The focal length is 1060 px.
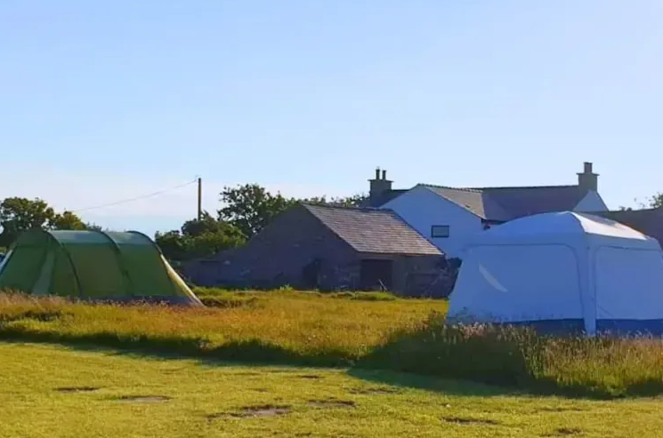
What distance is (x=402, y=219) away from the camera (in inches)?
2127

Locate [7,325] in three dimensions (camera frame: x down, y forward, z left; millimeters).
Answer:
(1686, 16661, 5109)

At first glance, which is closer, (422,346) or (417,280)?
(422,346)

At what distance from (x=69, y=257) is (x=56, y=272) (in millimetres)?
438

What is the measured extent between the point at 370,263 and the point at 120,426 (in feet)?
116

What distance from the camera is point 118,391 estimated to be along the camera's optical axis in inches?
403

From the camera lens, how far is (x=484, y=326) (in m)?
14.2

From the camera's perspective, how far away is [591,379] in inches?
431

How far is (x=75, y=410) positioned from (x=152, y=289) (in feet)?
47.0

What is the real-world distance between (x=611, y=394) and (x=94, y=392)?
5.11 meters

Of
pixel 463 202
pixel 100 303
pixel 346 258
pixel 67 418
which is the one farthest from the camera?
pixel 463 202

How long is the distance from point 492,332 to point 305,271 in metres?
29.7

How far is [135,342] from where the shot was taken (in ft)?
49.7

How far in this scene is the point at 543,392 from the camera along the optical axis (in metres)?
10.7

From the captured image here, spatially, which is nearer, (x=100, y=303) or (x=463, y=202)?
(x=100, y=303)

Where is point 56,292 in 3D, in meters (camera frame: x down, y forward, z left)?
(1.53, 21.81, 5.67)

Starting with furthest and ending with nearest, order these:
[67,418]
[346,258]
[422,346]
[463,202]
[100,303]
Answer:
[463,202], [346,258], [100,303], [422,346], [67,418]

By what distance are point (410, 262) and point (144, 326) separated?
96.2 feet

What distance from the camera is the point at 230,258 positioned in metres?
45.0

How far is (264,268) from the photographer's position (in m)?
44.2

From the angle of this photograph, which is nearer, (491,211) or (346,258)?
(346,258)

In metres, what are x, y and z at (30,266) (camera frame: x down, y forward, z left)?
(1.02, 22.33, 6.35)

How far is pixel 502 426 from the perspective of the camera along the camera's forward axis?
8.47 m
